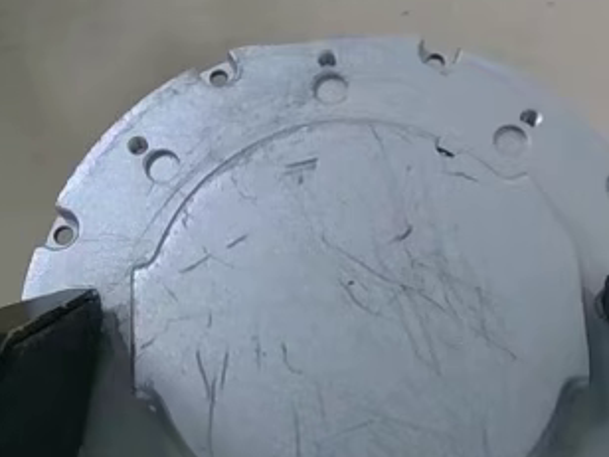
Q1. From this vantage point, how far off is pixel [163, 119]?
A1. About 4.2 in

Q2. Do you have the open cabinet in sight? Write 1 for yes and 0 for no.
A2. 0

